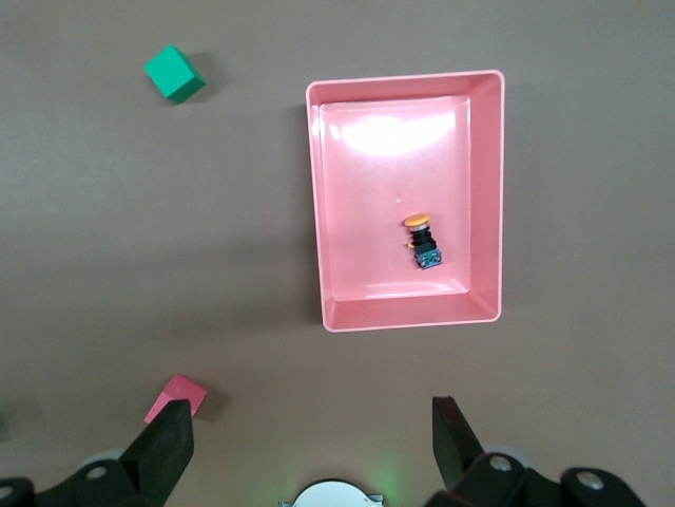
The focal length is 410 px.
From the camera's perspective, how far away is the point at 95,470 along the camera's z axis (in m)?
0.10

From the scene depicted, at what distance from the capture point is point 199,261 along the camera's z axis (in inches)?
25.02

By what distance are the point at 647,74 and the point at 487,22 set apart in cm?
24.4

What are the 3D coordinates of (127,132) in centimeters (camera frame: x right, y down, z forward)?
(-31.2, -17.9, 59.3)

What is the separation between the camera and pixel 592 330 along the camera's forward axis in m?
0.67

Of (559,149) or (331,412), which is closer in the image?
(559,149)

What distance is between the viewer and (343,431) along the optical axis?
702 mm

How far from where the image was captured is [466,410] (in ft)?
2.28

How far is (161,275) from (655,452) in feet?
2.95

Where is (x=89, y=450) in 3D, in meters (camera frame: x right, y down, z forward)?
(-0.438, 0.341, 0.706)

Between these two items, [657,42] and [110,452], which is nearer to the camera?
[657,42]

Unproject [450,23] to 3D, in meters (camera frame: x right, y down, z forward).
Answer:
(0.155, -0.323, 0.566)

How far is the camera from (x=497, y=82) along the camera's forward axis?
49.9cm

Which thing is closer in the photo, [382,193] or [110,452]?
[382,193]

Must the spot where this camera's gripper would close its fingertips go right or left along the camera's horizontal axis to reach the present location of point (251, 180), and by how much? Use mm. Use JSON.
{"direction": "left", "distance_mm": 121}

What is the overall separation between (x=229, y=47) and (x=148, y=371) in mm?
523

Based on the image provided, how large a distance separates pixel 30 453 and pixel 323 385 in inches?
20.82

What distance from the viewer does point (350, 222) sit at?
62.5 centimetres

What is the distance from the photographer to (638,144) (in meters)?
0.60

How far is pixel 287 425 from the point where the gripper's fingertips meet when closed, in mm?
588

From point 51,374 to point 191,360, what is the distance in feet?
0.78

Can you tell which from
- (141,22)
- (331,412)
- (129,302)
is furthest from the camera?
(331,412)

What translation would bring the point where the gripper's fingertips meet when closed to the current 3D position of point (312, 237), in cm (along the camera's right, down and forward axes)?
(-3.1, -8.8, 46.6)

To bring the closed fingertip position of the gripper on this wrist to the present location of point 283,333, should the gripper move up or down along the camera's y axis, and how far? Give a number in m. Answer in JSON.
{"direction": "down", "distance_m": 0.066}

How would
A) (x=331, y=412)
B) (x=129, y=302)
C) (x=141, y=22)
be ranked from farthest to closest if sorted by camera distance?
(x=331, y=412) → (x=129, y=302) → (x=141, y=22)

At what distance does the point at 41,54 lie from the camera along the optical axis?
56.9cm

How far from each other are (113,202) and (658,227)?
0.84m
